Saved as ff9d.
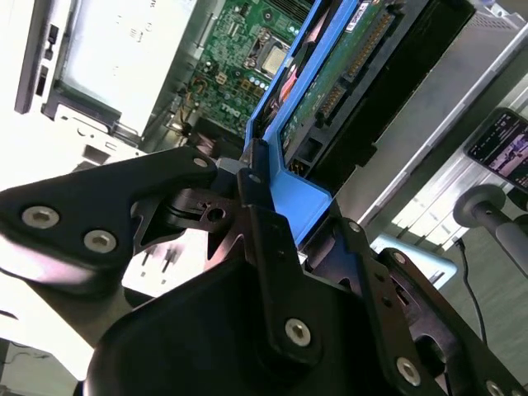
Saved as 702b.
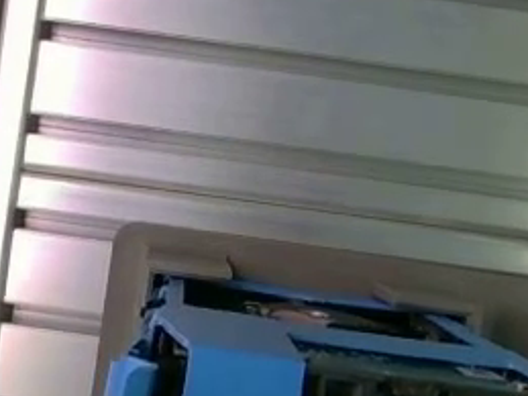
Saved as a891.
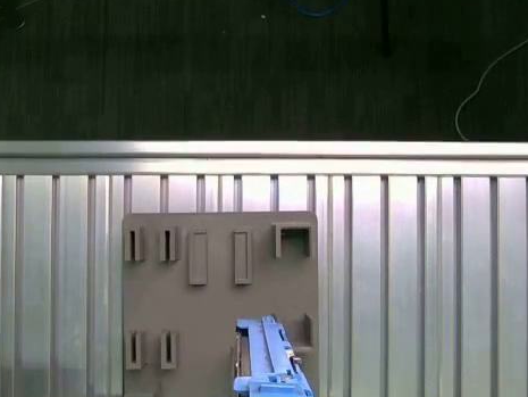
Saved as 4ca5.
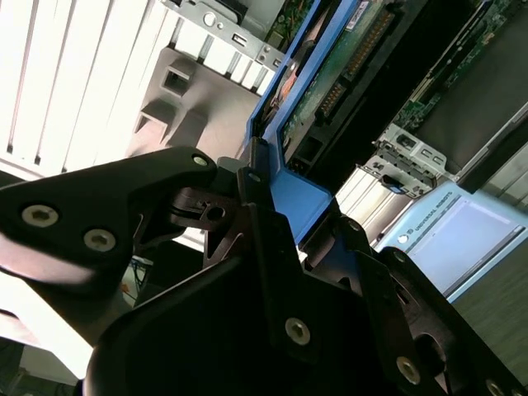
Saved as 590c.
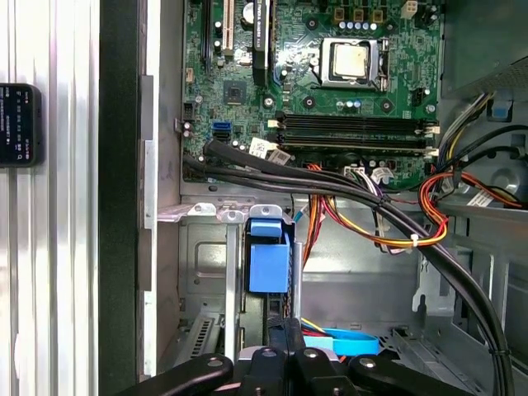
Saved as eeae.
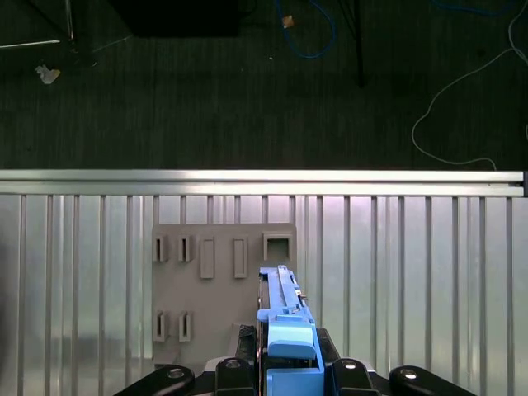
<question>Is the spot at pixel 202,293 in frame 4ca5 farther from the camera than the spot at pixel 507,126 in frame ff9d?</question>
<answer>no</answer>
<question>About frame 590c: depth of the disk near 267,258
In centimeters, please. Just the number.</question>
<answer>17.5</answer>
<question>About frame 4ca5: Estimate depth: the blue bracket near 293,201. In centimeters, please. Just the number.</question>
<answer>13.4</answer>
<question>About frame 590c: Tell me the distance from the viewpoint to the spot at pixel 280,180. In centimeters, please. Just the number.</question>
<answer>24.2</answer>
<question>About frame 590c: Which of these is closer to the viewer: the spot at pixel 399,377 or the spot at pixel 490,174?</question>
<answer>spot at pixel 399,377</answer>
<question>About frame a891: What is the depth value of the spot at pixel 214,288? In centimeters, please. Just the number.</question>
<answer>46.6</answer>
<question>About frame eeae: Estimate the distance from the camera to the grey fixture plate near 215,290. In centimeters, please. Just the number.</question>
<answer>46.3</answer>
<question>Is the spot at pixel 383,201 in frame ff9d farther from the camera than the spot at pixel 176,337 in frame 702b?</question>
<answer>yes</answer>
